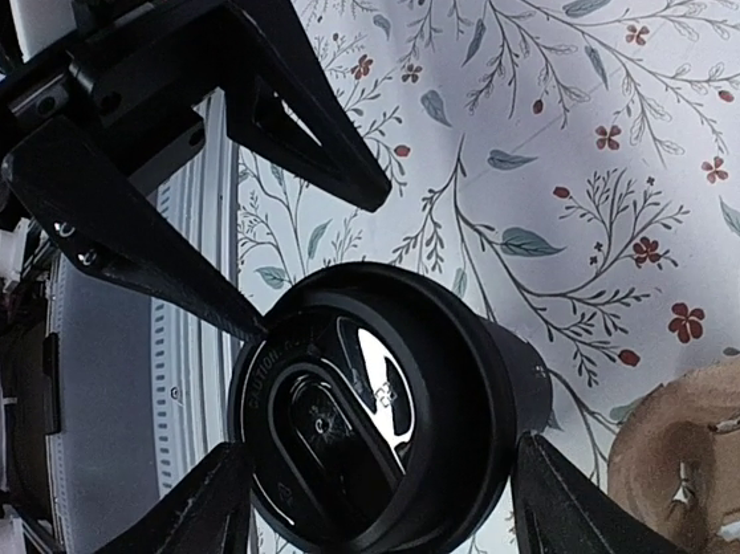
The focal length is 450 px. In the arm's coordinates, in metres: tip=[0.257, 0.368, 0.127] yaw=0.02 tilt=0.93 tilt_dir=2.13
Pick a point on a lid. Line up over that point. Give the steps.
Lid: pixel (371, 428)
Where the gripper would land: (390, 460)
Error right in the image ≈ -0.005 m
Error up in the image ≈ 0.007 m
Image right, in the arm's axes = (cos(yaw), sin(yaw)) = (cos(0.02), sin(0.02)) = (1.000, 0.020)
Image up, in the arm's axes = (-sin(yaw), cos(yaw)) = (-0.020, 1.000)
Move = error right × image right + error up × image up = -0.005 × (1.000, 0.020) + 0.007 × (-0.020, 1.000) = (-0.005, 0.007) m
Target = tip + move = (0.257, 0.368) + (-0.005, 0.007) = (0.252, 0.375) m
Distance to move = √((-0.005)² + 0.007²) = 0.009 m
Lined up before the move (within 0.02 m)? 0.009 < 0.02, so yes
